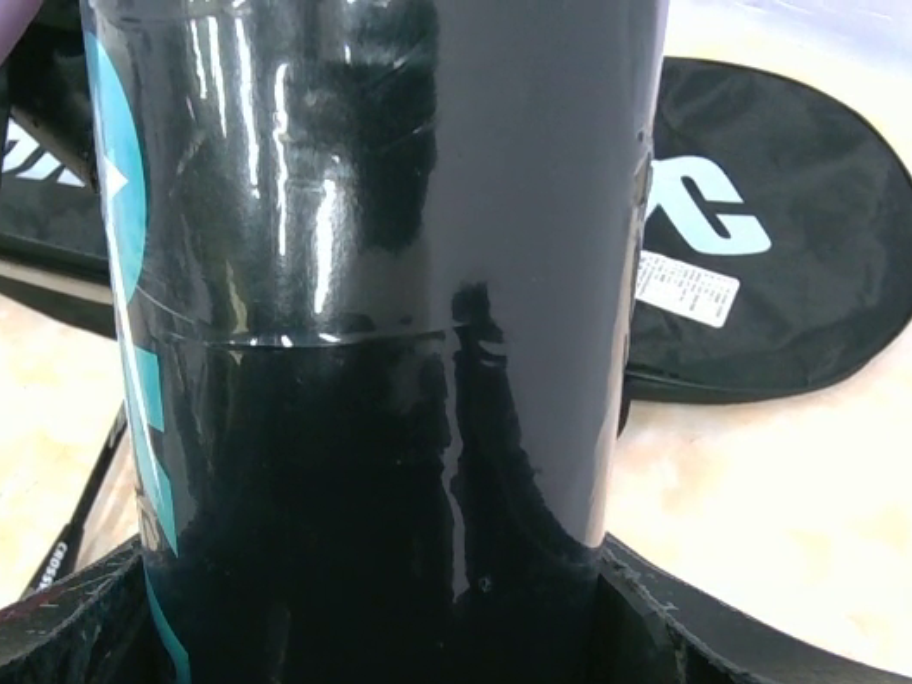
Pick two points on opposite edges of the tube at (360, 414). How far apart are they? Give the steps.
Physical span ≈ 5.7 cm
Edge pixels: (130, 414), (617, 414)
Span in pixels = 617 - 130 = 487 px
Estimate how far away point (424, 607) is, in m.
0.08
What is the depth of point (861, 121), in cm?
42.4
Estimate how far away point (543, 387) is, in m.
0.08
